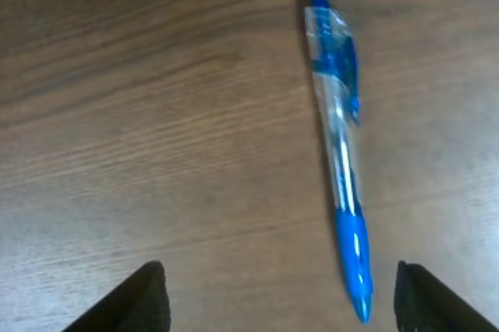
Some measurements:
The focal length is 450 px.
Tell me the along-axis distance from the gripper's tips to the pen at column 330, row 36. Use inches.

About 3.5 in, forward only.

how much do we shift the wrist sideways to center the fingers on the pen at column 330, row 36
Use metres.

0.016 m right, roughly.

